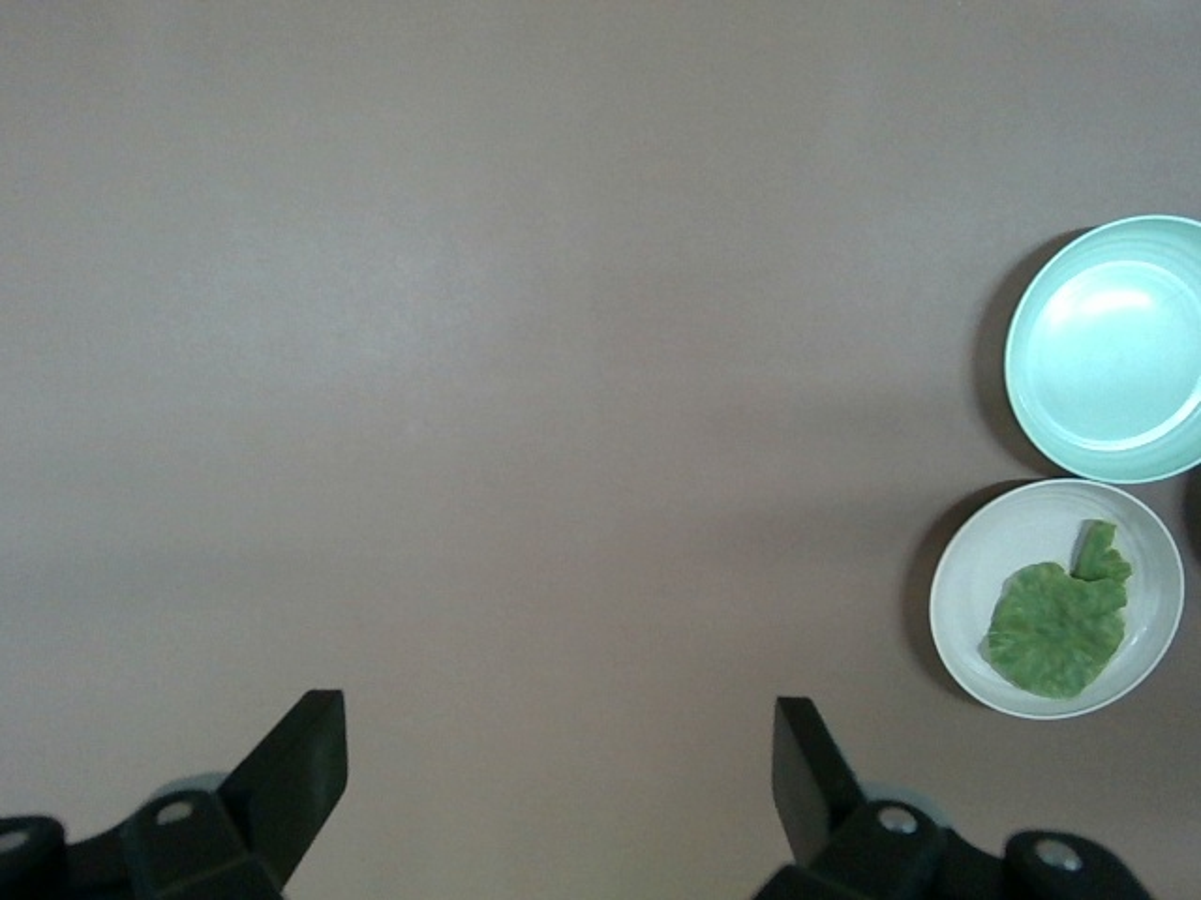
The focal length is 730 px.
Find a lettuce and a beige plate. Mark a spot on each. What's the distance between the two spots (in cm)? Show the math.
Lettuce: at (1063, 629), depth: about 58.2 cm
Beige plate: at (976, 582), depth: about 58.2 cm
Offset across the image: about 8.0 cm
Depth offset = 58.2 - 58.2 = 0.0 cm
Total distance = sqrt(offset across the image^2 + depth offset^2) = sqrt(8.0^2 + 0.0^2) = 8.0 cm
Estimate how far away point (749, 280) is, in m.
0.556
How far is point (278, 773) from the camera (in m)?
0.120
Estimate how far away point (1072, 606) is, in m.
0.577
